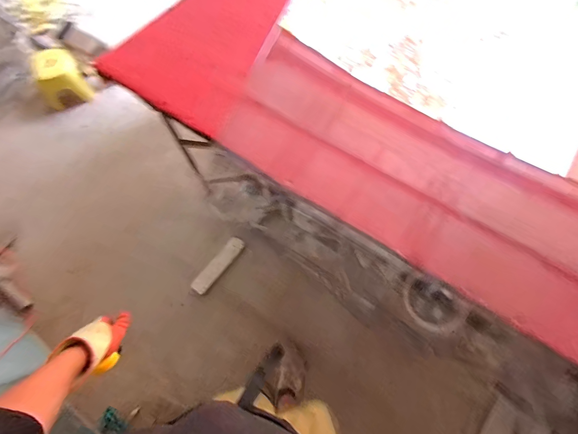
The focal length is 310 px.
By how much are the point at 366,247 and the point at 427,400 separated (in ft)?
2.535

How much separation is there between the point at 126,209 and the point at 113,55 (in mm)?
1156

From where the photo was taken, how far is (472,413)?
139.7 centimetres

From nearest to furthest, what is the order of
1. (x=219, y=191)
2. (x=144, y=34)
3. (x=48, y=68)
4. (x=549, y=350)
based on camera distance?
1. (x=144, y=34)
2. (x=549, y=350)
3. (x=219, y=191)
4. (x=48, y=68)

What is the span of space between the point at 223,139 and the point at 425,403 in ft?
5.339

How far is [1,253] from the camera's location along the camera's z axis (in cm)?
174.3

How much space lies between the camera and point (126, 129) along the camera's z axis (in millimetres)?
2112

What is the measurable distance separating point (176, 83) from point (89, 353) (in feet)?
3.768

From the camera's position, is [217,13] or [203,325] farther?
[203,325]

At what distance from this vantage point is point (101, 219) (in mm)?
2002

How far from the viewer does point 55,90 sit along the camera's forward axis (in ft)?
6.587

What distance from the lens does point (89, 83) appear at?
2025 millimetres

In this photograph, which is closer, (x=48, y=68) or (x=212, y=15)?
(x=212, y=15)

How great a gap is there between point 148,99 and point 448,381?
1809mm

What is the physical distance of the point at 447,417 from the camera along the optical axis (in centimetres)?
138.0

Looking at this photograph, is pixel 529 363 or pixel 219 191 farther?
pixel 219 191

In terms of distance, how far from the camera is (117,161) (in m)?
2.116

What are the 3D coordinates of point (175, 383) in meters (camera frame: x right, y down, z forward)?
(-0.523, 0.768, 1.424)

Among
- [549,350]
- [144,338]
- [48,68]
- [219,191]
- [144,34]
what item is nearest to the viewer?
[144,34]

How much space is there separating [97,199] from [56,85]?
0.776 metres

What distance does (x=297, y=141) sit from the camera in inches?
99.66

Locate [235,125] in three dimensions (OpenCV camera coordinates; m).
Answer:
(-0.295, -0.507, 1.710)

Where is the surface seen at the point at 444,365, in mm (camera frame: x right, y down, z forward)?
(711, 678, 1410)
